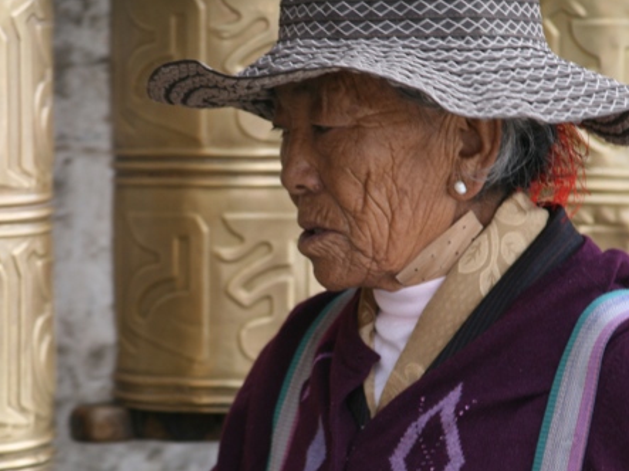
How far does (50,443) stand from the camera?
5.85m

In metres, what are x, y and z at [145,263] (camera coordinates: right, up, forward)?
(-0.36, -0.06, 6.26)

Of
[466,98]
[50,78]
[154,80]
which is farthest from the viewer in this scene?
[50,78]

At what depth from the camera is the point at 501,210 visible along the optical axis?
3.42 m

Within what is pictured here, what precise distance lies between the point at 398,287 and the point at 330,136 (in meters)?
0.19

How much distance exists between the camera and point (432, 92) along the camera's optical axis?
303cm

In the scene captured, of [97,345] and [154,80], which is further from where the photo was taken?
[97,345]

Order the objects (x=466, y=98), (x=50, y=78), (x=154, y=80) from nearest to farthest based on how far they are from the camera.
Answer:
1. (x=466, y=98)
2. (x=154, y=80)
3. (x=50, y=78)

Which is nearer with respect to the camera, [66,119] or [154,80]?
[154,80]

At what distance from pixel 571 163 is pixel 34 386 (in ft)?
7.52

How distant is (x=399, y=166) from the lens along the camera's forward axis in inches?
134

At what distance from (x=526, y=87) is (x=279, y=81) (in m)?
0.28

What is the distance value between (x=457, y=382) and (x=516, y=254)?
20 cm

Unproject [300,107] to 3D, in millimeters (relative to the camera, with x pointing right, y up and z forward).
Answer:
(-17, 151, 3474)

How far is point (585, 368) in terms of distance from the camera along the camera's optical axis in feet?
10.3

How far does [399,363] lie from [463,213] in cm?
20

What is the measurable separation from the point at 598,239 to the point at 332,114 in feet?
9.21

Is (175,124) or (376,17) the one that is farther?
(175,124)

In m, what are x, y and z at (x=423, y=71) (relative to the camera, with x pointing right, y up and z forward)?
(0.12, 0.17, 3.14)

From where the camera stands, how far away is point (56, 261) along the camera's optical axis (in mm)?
6417

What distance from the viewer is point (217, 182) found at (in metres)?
6.03

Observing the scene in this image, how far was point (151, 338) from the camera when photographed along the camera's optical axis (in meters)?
6.28

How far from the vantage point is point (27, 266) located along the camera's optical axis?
5.65 meters
